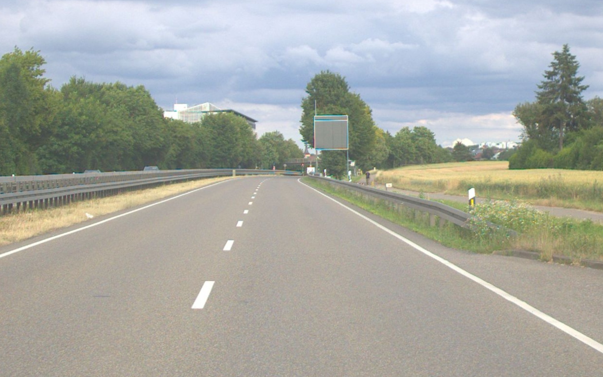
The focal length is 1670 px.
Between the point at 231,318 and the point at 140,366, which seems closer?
the point at 140,366

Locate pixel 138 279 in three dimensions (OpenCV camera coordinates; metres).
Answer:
(-2.13, 1.19, 21.84)

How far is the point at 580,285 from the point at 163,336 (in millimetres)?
7963

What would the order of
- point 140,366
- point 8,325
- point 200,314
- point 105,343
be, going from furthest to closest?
1. point 200,314
2. point 8,325
3. point 105,343
4. point 140,366

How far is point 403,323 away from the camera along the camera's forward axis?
16.3 meters

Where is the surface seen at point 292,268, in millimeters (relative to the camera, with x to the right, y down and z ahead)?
(-129, 1164, 24522)

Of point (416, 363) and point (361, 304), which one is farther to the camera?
point (361, 304)

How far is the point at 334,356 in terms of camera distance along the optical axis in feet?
44.2

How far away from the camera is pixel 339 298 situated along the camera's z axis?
63.0 ft

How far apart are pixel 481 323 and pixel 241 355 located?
3.61 m

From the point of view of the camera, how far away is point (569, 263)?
25.2 meters

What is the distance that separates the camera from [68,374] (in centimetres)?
1223

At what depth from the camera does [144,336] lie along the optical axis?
48.7ft

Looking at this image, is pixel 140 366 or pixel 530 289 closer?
pixel 140 366

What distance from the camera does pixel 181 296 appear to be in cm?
1919

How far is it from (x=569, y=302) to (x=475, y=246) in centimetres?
1170

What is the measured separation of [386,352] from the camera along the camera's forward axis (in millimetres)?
13746

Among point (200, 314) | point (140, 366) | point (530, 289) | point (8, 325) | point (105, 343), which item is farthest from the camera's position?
point (530, 289)

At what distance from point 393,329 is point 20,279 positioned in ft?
24.7

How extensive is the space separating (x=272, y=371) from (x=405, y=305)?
19.5 feet

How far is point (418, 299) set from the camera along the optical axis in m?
19.4

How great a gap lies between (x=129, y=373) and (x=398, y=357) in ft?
7.61

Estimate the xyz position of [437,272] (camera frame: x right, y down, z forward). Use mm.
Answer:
(1957, 1200, 23856)
